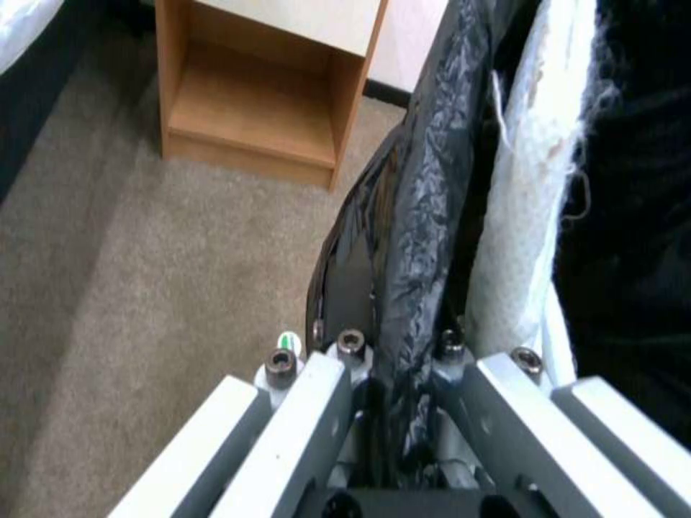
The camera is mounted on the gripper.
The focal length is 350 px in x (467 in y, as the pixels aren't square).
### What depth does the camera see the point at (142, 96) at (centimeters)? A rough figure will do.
82

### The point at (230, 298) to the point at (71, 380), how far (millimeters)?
247

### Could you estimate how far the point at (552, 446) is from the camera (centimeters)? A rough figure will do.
6

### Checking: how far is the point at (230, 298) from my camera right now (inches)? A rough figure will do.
25

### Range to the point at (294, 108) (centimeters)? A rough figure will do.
87

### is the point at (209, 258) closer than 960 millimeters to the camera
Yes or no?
yes

